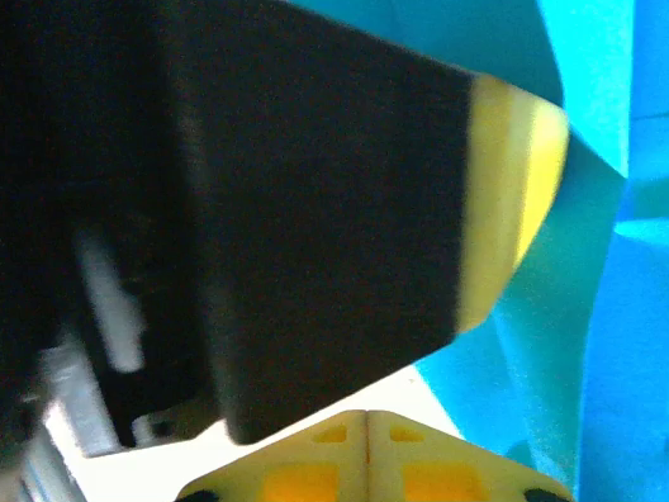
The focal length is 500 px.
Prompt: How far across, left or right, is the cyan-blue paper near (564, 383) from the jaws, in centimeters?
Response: right 3.6

